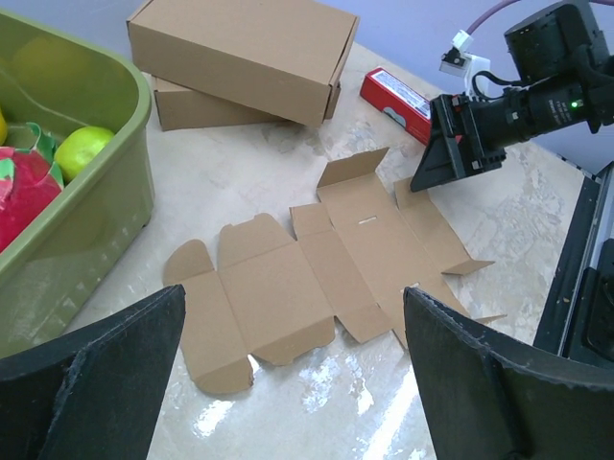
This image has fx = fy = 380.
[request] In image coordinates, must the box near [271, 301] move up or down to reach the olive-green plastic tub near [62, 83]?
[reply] up
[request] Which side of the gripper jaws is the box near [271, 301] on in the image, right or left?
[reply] left
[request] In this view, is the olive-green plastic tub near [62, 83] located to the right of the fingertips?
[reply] no
